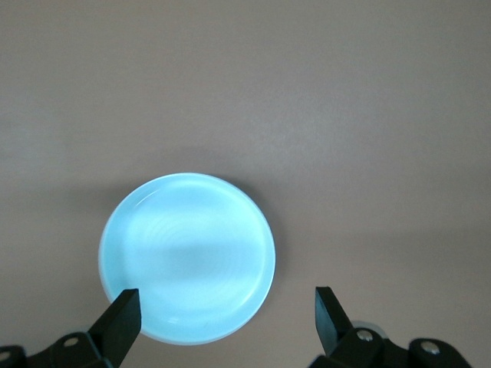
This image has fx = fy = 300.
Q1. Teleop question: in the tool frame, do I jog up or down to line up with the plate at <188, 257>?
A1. Down

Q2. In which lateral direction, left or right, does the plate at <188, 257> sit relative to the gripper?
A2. Left

